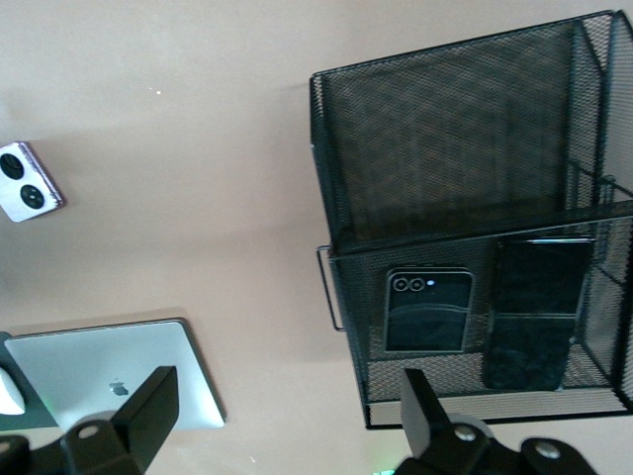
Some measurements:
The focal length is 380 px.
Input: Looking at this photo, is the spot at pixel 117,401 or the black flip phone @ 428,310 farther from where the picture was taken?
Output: The spot at pixel 117,401
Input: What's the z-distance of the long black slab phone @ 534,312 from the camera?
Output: 32.5 cm
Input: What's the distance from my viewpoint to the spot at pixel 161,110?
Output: 42.6 cm
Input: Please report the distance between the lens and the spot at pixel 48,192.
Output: 47.0 cm
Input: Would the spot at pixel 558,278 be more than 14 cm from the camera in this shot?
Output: Yes
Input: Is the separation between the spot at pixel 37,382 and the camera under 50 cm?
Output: No
